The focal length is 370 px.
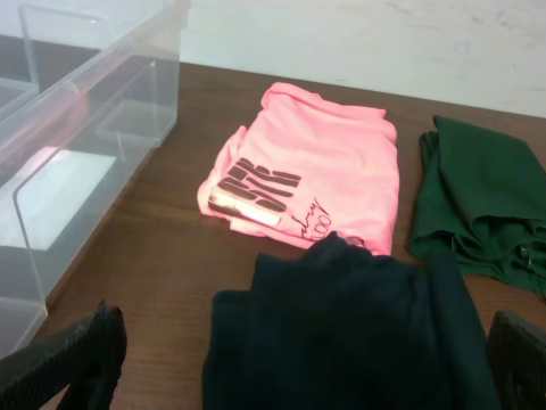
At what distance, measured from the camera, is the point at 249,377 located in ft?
0.714

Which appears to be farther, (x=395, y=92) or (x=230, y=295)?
(x=395, y=92)

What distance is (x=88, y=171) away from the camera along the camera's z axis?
275mm

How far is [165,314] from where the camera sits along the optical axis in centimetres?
26.1

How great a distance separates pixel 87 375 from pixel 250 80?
534 millimetres

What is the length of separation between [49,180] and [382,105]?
46.8cm

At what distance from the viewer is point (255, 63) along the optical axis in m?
0.585

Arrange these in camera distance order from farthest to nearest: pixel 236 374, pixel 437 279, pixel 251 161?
pixel 251 161, pixel 437 279, pixel 236 374

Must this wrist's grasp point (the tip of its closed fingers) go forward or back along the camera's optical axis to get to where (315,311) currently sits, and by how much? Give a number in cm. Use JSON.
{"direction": "forward", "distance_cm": 15.2}

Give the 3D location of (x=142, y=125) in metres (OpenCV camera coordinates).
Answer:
(-0.121, -0.074, 0.358)

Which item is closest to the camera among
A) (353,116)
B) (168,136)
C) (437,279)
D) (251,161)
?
(437,279)

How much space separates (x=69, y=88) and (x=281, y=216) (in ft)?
0.564

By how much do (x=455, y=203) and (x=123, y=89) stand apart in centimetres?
29.5

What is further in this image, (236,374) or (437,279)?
(437,279)

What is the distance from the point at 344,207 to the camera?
330 millimetres

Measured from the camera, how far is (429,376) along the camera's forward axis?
0.728ft

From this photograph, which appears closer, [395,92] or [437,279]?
[437,279]

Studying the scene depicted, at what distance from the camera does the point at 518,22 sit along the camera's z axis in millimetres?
507

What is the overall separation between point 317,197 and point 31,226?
0.213m

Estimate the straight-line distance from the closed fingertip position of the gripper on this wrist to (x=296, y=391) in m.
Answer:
0.139

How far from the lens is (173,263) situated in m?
0.295

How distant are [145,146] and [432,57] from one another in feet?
1.470

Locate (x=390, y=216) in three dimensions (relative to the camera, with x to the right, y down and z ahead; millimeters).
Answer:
(108, 11, 328)

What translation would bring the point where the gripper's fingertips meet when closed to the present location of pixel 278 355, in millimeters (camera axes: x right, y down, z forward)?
(-5, 58, 132)

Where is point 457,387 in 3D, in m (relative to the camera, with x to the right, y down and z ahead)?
(0.111, 0.110, 0.212)

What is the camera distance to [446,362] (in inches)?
8.86

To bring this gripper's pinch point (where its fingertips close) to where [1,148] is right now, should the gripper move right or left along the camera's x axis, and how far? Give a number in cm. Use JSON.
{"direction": "left", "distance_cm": 12.5}
